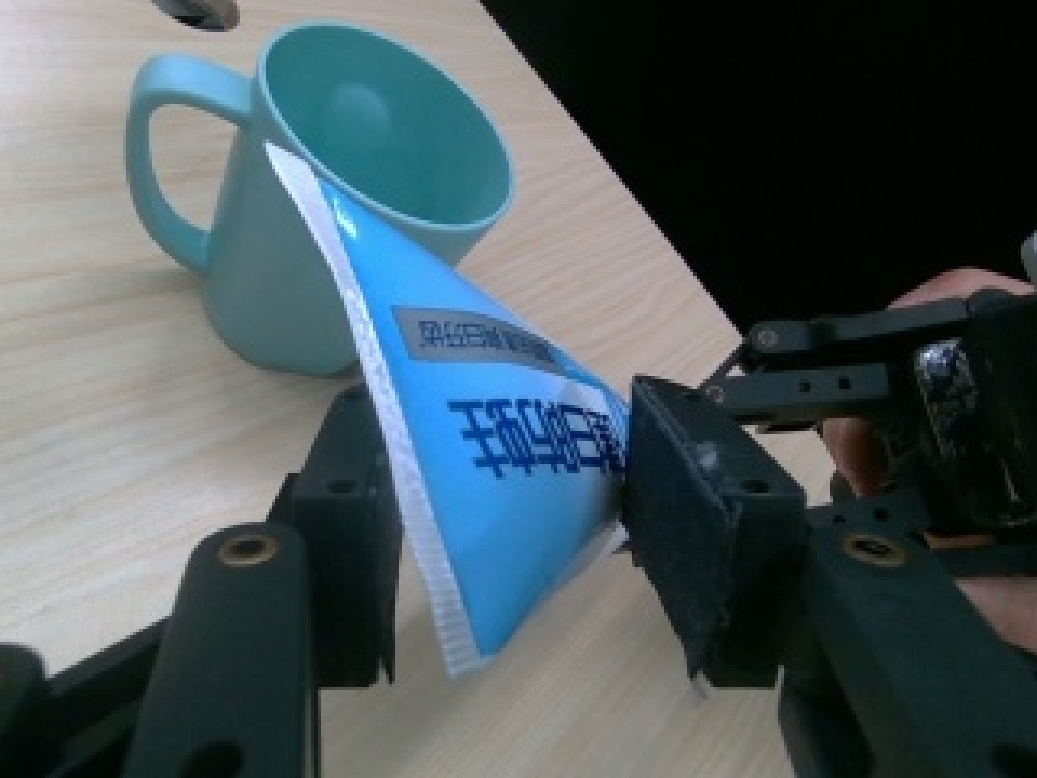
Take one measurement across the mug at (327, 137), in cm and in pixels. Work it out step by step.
Physical size ≈ 10.9 cm
Endpoints: (191, 270), (414, 53)
Size in the image = √((414 - 191)² + (270 - 53)²) = 311 px
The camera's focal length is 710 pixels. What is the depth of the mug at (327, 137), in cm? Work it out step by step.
Distance = focal length × physical size / size in the image = 710 × 10.9 / 311 = 24.9 cm
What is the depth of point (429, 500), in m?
0.08
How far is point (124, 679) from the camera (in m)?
0.06
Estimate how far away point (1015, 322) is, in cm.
16.5
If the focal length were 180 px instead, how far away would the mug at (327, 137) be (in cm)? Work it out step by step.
Distance = focal length × physical size / size in the image = 180 × 10.9 / 311 = 6.3 cm
